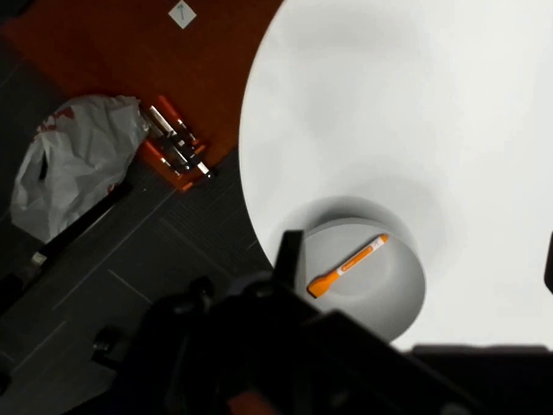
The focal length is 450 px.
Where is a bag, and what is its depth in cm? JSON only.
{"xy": [77, 157], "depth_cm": 100.4}
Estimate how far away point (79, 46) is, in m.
1.186
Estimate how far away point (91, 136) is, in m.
1.042
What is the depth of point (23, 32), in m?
1.155
